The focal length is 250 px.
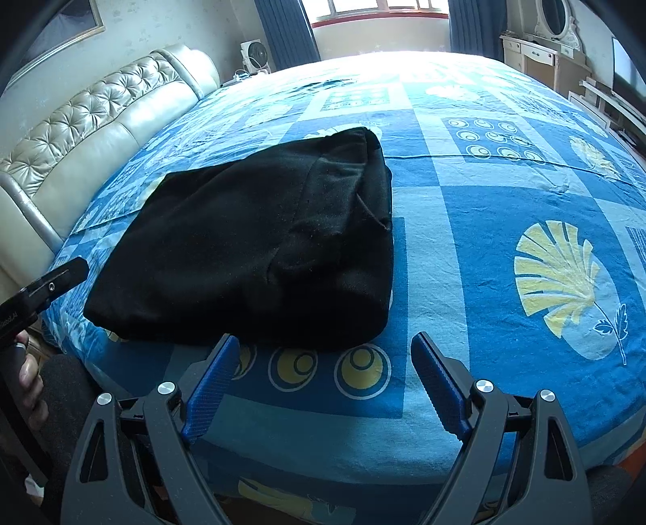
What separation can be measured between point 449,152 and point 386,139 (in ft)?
0.291

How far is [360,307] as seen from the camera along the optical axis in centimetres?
11.6

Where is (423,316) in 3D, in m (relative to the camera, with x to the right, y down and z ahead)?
(0.063, 0.030, 0.150)

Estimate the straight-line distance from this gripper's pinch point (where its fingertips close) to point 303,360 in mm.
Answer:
35

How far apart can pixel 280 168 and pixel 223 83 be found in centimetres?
204.6

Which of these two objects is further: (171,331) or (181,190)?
(181,190)

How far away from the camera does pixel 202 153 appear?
0.460 metres

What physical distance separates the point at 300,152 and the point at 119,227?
0.457 metres

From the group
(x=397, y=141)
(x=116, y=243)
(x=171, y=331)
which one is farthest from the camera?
(x=116, y=243)

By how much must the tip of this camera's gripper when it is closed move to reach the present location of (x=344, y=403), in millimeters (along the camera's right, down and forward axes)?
(9, 42, 0)

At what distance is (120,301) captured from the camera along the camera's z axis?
16.3 cm

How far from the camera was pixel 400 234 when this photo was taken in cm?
19.3

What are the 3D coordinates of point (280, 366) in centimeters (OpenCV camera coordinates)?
(-3.1, 6.3, 15.2)

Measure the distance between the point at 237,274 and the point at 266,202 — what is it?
0.068m

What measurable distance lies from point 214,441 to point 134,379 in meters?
0.113

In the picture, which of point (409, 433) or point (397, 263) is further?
point (397, 263)

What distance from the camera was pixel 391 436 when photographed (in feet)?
0.365

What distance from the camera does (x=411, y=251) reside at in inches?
7.14

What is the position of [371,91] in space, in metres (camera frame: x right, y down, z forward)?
(0.104, -0.416, 0.461)

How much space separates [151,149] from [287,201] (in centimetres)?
104.9

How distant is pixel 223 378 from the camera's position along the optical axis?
9.2cm

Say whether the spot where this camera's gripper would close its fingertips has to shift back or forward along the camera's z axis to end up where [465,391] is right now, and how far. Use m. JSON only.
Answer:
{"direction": "back", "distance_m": 0.062}

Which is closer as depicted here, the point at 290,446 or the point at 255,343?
the point at 290,446

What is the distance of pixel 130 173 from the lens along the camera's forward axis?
0.658 meters

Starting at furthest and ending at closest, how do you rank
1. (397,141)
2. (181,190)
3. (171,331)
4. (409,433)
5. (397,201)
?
(397,141)
(181,190)
(397,201)
(171,331)
(409,433)

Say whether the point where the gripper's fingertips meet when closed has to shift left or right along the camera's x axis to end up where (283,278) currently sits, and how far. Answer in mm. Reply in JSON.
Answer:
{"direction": "left", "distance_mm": 23}

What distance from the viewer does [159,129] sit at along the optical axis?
94.6cm
